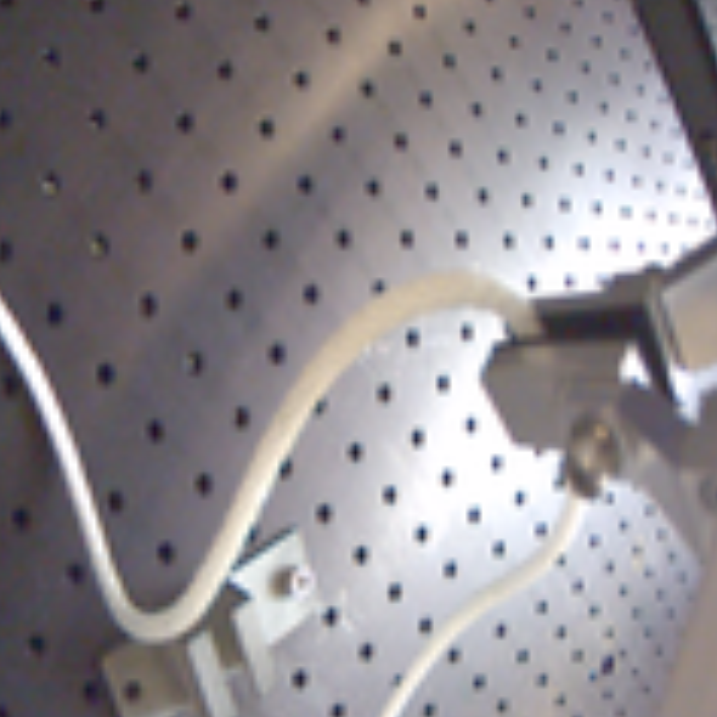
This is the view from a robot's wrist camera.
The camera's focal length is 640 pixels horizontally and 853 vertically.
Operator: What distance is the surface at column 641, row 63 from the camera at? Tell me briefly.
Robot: 40.9 cm.
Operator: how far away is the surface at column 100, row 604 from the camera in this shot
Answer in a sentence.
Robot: The surface at column 100, row 604 sits about 21.1 cm away.
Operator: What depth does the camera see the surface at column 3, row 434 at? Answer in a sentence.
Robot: It's about 19.2 cm away.
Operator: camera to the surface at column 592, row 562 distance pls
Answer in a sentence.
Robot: That's 37.0 cm.
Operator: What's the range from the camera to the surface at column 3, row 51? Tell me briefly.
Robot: Roughly 19.1 cm from the viewpoint.
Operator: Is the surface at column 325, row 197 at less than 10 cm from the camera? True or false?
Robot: False.
